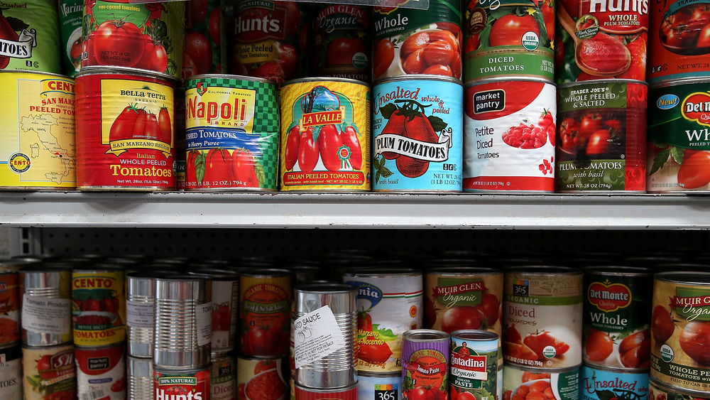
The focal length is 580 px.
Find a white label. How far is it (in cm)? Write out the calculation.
Location: (316, 336)
Opposite edges: (296, 367), (332, 311)
Span in pixels = √((332 − 296)² + (367 − 311)²) = 67 px
True span ≈ 8.5 cm
Distance from the camera = focal length × true span / span in pixels = 580 × 8.5 / 67 = 73.6 cm
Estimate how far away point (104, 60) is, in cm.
71.2
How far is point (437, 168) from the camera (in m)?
0.740
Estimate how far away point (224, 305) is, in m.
0.851
